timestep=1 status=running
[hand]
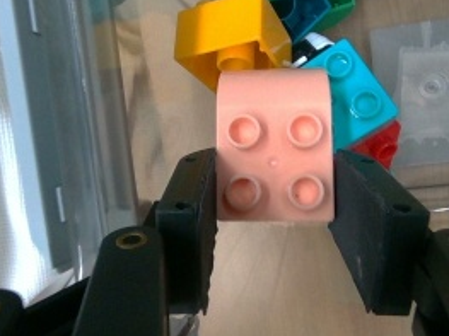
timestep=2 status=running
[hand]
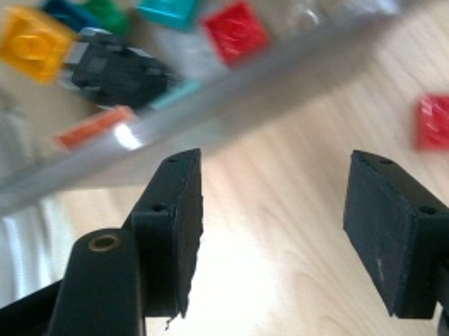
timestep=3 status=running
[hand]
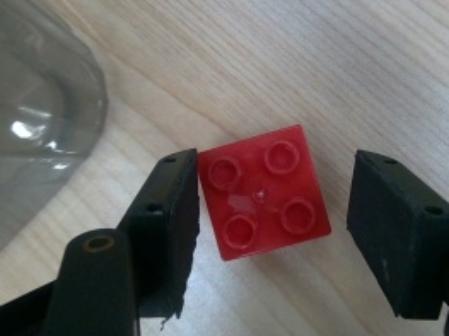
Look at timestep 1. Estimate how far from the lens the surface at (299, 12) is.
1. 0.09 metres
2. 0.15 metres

2

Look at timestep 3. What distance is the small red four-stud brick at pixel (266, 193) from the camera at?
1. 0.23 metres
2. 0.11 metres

2

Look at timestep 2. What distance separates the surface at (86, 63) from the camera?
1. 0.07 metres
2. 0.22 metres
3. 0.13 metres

2

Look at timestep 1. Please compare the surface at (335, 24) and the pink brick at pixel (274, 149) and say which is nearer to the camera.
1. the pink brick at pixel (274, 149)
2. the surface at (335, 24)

1

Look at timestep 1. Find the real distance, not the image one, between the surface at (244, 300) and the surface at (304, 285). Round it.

0.04 metres

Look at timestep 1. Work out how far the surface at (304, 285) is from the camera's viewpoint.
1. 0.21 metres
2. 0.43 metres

1

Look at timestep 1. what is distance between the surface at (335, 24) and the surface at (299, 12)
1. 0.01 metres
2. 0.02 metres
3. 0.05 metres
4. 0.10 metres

3

